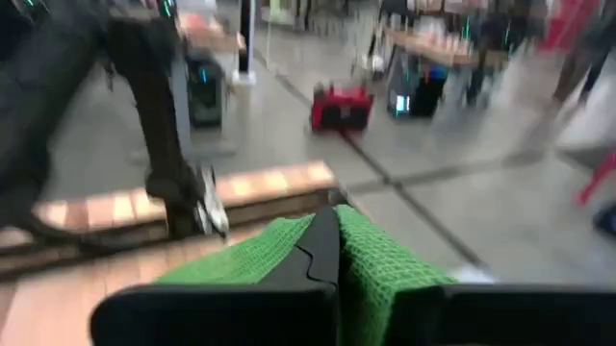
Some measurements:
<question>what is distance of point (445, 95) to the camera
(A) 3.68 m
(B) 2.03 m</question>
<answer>(A) 3.68 m</answer>
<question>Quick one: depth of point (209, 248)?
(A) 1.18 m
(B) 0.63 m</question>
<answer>(B) 0.63 m</answer>
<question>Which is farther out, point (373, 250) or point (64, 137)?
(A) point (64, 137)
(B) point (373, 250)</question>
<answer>(A) point (64, 137)</answer>
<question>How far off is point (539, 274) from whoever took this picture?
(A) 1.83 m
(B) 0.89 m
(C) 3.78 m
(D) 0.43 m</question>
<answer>(A) 1.83 m</answer>
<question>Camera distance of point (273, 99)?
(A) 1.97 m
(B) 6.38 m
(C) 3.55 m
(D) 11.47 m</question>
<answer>(C) 3.55 m</answer>
